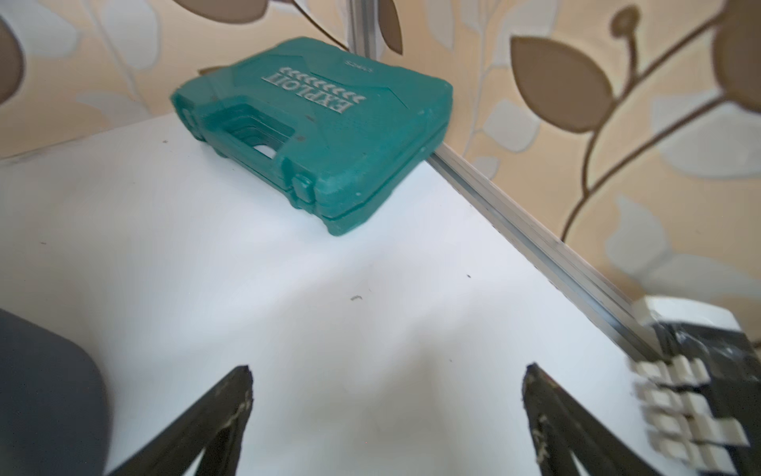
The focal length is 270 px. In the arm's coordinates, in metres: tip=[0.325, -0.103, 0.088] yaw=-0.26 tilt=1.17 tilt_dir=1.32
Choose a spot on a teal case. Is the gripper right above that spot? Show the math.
Teal case: pixel (326, 119)
Spot straight below the gripper: (391, 420)
Offset right in the image ≈ -0.055 m
Offset up in the image ≈ 0.195 m
Image right, in the arm's axes = (cos(yaw), sin(yaw)) = (cos(-0.26), sin(-0.26)) = (0.966, -0.257)
Image up, in the arm's axes = (-sin(yaw), cos(yaw)) = (0.257, 0.966)
Move = offset right × image right + offset up × image up = -0.055 × (0.966, -0.257) + 0.195 × (0.257, 0.966) = (-0.003, 0.203) m
Goal = tip + move = (0.325, -0.103) + (-0.003, 0.203) = (0.322, 0.100) m
Distance to move = √((-0.003)² + 0.203²) = 0.203 m
Lined up (within 0.02 m)? 0.203 ≥ 0.02, so no
